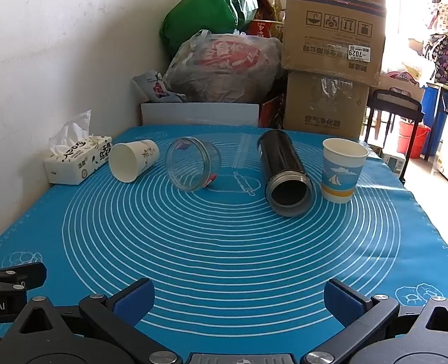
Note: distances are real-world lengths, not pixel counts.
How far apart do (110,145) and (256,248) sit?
15.37 inches

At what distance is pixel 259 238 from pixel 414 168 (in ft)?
7.078

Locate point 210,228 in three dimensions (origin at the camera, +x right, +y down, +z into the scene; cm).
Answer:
(-1.7, 5.6, 32.1)

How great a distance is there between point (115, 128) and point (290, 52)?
0.493 m

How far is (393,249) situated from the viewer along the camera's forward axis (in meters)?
0.275

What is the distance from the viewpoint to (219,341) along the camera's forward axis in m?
0.184

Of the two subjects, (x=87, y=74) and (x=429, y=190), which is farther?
(x=429, y=190)

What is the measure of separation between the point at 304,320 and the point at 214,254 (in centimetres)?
12.0

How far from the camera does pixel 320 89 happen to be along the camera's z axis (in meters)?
0.686

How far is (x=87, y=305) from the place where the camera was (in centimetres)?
7.8

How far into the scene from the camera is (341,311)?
98 millimetres

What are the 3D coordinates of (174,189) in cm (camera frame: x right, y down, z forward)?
(-7.8, 1.0, 41.1)

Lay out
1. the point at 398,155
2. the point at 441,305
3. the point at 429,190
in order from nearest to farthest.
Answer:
the point at 441,305 → the point at 398,155 → the point at 429,190

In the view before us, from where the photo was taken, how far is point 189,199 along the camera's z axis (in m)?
0.383

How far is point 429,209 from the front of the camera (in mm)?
1251

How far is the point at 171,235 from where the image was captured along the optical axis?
1.006 feet

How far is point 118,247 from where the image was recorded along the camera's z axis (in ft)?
0.946

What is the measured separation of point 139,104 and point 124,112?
3.81 inches

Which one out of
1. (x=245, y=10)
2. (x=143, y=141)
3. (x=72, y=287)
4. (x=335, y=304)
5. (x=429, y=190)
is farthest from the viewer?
(x=429, y=190)

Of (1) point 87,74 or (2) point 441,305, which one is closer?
(2) point 441,305

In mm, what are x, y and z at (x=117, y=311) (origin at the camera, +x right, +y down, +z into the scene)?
(-42, 48, 87)

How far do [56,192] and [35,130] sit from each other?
0.126 meters

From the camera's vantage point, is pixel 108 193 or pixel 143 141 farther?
pixel 143 141
